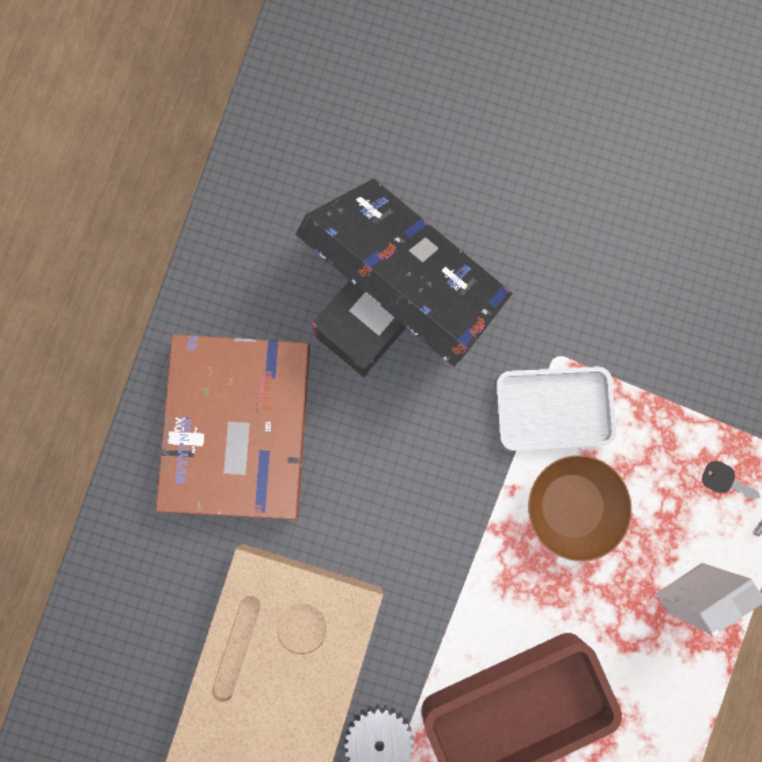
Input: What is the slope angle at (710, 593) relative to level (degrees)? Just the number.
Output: 90
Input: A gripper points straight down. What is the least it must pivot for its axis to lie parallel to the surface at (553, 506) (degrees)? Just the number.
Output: 90
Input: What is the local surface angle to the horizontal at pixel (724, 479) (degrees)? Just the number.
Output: 0
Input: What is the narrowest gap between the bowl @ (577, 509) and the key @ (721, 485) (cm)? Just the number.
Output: 7.2
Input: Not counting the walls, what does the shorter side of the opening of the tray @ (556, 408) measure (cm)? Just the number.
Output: 5.5
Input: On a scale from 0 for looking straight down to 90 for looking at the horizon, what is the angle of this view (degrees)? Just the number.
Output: 6
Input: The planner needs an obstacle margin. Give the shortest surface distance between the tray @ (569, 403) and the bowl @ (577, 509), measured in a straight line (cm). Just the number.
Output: 1.1
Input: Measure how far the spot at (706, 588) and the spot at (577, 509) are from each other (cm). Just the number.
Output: 10.4
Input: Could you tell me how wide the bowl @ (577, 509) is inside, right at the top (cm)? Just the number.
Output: 7.8
